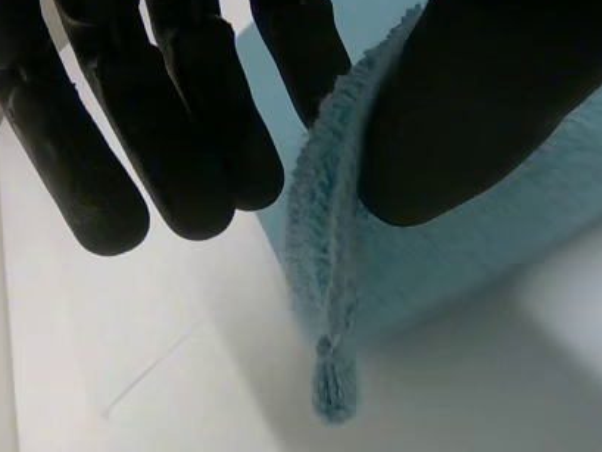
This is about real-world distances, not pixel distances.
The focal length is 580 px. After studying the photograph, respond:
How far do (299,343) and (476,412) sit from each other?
0.083 m

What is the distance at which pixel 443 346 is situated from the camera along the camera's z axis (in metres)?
0.213

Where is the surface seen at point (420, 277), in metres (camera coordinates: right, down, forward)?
(0.047, 0.020, 0.231)

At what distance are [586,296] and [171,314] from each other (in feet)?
0.677

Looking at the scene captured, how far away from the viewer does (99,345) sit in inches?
13.47

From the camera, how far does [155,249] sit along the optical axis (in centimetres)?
35.8

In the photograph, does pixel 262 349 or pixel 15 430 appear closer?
pixel 262 349

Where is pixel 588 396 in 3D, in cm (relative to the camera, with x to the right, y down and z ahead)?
(8.7, 5.2, 17.9)

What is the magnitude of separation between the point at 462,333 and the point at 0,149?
0.611m

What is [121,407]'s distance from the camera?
0.302 meters

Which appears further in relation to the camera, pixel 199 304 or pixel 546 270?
pixel 199 304

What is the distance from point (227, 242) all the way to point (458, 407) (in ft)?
0.533

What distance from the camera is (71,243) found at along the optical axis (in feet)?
1.413

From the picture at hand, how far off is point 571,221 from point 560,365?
0.173 ft

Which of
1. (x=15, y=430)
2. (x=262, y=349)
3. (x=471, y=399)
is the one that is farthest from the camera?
(x=15, y=430)

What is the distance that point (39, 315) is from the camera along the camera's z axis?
1.335ft

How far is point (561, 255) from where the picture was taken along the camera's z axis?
20.7 centimetres

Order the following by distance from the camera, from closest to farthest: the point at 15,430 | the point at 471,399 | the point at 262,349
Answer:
the point at 471,399 < the point at 262,349 < the point at 15,430

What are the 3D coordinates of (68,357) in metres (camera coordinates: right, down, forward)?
(-0.148, 0.084, 0.356)

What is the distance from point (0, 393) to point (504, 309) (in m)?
0.331

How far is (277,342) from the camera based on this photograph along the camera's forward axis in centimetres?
26.0

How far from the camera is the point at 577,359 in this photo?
0.611 feet
